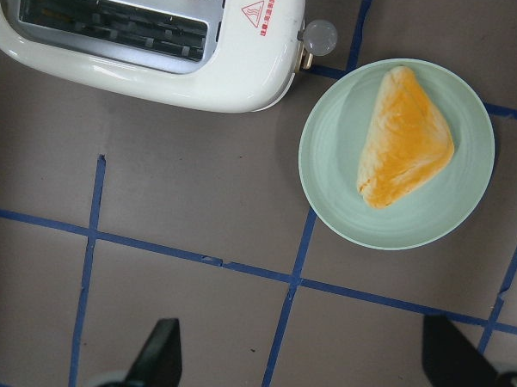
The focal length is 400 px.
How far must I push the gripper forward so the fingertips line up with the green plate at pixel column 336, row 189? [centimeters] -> 27.9 cm or so.
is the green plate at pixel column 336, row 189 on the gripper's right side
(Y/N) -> Y
